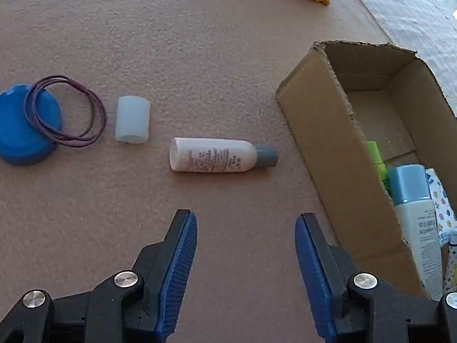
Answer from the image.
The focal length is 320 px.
Operator: Not the length, the width: how wide is the small white cap near (134,110), in centimetres?
Robot: around 2.1cm
Operator: Determine whether the cardboard box or the small white cap near (134,110) is closer to the camera.
Robot: the small white cap
